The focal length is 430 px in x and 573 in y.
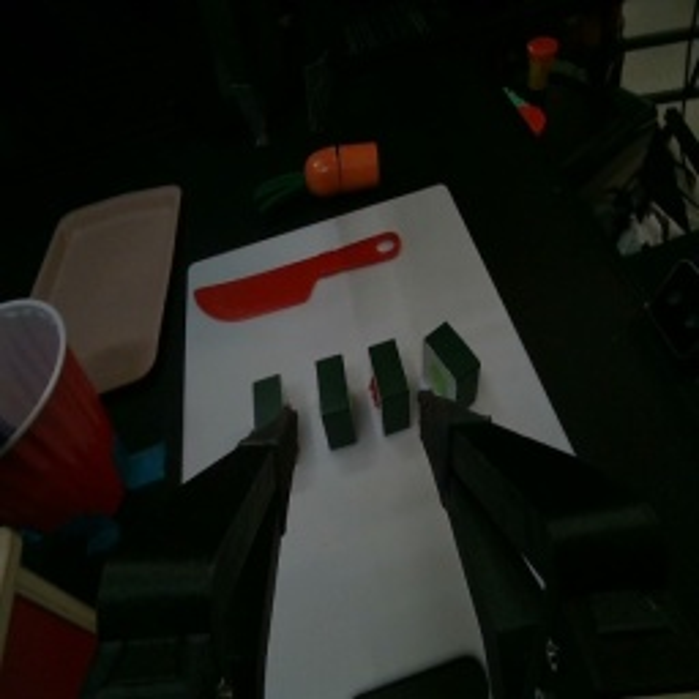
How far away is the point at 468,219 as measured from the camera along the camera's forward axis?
413 mm

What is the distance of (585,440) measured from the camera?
0.295 metres

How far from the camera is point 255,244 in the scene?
0.434 meters

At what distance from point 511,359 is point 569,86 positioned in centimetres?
62.1

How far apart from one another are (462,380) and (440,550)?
84 millimetres

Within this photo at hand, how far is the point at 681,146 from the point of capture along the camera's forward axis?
4.051ft

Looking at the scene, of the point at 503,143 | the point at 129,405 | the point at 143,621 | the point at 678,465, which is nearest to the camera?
the point at 143,621

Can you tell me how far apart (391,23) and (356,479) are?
1.756ft

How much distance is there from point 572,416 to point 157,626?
11.95 inches

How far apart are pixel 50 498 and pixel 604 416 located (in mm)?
365

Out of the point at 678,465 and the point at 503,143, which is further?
the point at 503,143

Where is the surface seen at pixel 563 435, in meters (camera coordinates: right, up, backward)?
(0.150, -0.044, -0.298)

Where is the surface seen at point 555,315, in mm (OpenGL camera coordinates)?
(168, 22, -348)

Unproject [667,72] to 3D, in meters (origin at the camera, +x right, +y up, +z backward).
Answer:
(0.867, 0.572, -1.157)

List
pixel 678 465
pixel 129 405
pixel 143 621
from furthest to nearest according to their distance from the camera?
pixel 129 405 > pixel 678 465 > pixel 143 621

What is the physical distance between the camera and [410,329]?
14.16 inches

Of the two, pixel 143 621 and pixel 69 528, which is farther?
pixel 69 528

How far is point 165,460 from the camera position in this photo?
1.082 ft

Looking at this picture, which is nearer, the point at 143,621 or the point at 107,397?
the point at 143,621

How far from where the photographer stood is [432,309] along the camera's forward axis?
1.201 feet

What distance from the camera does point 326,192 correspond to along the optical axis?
444 millimetres

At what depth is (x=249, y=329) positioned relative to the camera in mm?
382

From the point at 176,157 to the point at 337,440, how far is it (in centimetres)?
38.3
